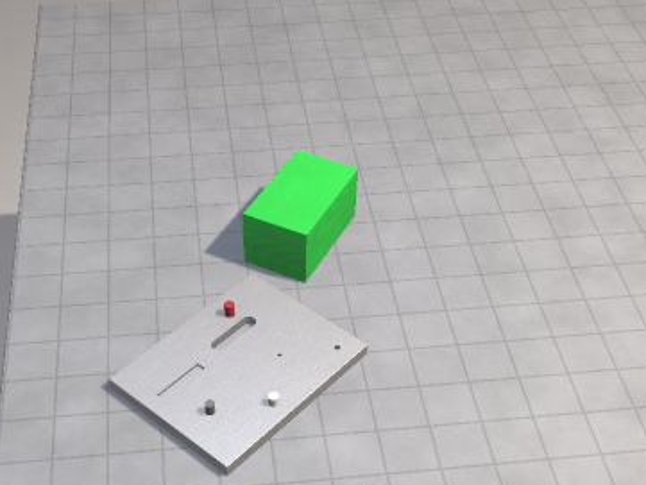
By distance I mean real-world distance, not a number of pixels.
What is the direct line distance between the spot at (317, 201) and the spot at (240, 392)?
9.4 inches
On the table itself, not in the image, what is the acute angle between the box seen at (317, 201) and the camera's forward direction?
24 degrees
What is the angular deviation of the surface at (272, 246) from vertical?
0 degrees
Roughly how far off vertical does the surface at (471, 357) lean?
90 degrees
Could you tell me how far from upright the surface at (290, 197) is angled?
90 degrees
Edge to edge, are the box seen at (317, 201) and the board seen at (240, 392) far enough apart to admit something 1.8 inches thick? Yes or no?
no
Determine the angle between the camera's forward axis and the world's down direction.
49 degrees
